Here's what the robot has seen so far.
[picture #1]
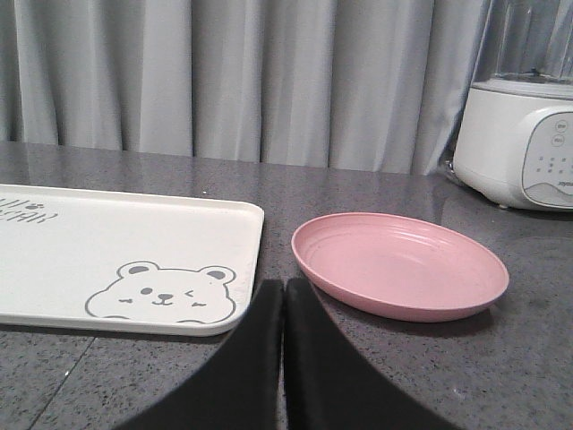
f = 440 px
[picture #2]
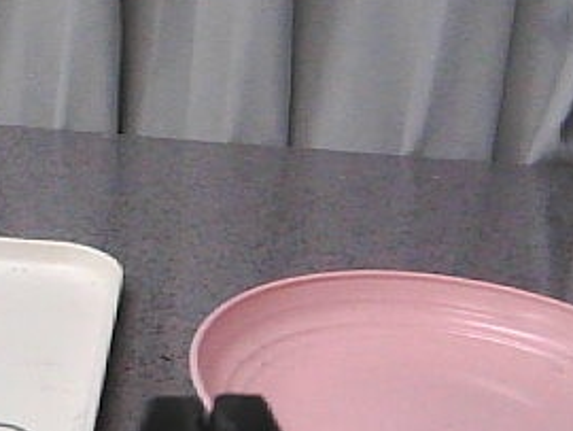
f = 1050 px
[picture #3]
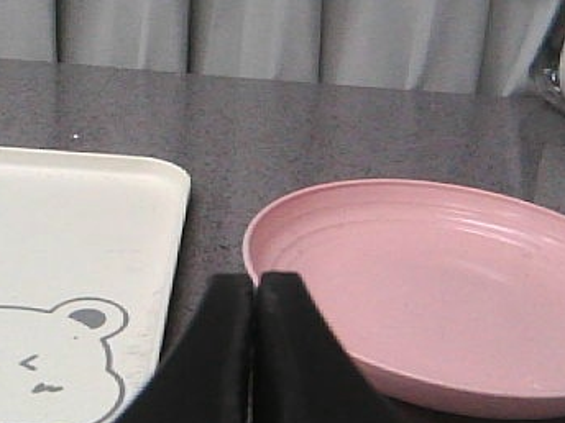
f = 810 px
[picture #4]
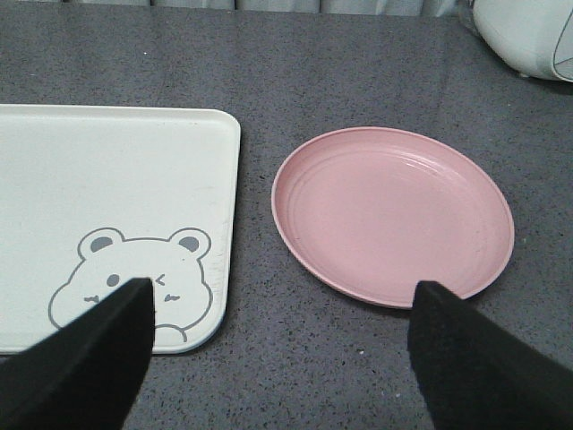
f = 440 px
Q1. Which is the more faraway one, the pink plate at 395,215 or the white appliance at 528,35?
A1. The white appliance

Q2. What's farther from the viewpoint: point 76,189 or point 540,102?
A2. Point 540,102

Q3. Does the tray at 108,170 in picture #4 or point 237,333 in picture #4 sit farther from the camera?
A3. The tray at 108,170 in picture #4

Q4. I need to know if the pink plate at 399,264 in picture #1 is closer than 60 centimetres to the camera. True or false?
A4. True

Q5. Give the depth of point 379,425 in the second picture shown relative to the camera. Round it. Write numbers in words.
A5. Forty centimetres

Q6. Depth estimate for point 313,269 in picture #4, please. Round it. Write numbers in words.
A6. Thirty-two centimetres

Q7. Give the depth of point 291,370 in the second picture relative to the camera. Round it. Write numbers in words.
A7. Forty-three centimetres

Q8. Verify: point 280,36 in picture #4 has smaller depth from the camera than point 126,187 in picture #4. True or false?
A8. False

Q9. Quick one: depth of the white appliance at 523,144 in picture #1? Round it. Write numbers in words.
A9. Sixty centimetres

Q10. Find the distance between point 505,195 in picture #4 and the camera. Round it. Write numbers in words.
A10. Forty-two centimetres

